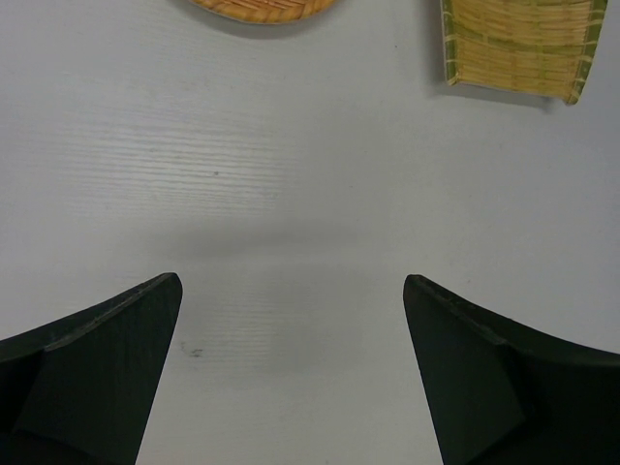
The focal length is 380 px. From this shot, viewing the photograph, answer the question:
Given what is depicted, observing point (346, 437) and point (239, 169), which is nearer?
point (239, 169)

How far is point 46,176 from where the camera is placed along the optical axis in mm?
237

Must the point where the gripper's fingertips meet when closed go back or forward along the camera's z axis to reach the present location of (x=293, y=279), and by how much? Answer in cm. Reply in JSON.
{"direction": "forward", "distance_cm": 13.5}

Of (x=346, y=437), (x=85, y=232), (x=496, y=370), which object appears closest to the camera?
(x=496, y=370)

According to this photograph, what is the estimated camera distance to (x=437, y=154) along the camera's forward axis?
1.011ft

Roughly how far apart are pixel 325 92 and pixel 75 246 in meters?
0.203

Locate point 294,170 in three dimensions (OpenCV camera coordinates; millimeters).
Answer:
(-9, -50, 278)

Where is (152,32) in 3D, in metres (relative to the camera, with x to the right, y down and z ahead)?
(-0.101, -0.136, 0.247)

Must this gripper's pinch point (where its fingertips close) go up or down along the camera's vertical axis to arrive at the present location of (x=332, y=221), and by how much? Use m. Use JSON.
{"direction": "up", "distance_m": 0.030}

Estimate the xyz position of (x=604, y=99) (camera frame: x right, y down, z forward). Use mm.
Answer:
(278, -130, 349)

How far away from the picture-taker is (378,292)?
11.93 inches

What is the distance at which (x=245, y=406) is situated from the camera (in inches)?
11.10

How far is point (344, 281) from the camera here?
29.5cm

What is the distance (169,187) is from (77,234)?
0.216ft

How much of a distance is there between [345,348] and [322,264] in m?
0.070

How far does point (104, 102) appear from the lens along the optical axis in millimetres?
242

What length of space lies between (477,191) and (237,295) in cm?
21.6

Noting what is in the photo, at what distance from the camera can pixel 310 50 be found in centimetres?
27.5

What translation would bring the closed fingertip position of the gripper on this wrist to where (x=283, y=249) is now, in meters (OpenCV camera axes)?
(-0.011, -0.009, 0.131)

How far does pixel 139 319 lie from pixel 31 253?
0.581 feet

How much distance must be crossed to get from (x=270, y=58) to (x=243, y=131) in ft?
0.182

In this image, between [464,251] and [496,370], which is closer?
[496,370]

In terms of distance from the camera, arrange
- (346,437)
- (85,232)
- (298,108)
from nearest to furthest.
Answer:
(85,232) < (298,108) < (346,437)

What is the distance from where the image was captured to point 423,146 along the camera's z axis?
0.999 feet

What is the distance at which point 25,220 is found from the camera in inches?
9.29

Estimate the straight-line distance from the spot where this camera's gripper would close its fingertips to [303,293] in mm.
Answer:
140

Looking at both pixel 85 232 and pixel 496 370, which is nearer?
pixel 496 370
